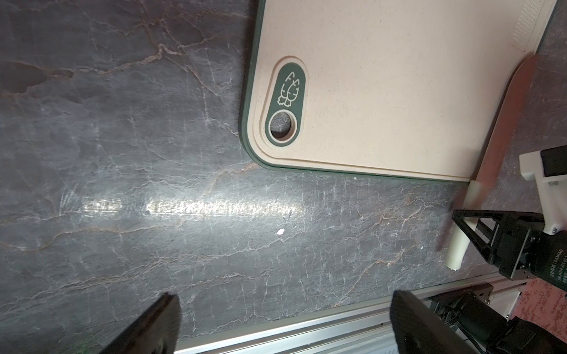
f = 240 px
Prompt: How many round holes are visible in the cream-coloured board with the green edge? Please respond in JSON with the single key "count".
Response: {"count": 1}

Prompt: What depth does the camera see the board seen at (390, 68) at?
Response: 23.3 centimetres

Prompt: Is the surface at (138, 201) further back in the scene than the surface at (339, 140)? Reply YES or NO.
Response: NO

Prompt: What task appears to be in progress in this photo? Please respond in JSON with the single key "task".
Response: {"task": "A robotic gripper appears to be picking up or placing a knife beside a cutting board."}

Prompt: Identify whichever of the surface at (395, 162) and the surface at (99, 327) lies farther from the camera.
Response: The surface at (395, 162)

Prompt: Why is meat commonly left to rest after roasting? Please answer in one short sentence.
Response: Resting helps the meat retain its juices when it is carved.

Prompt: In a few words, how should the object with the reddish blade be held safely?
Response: By its white handle.

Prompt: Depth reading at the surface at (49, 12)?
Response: 13.6 centimetres

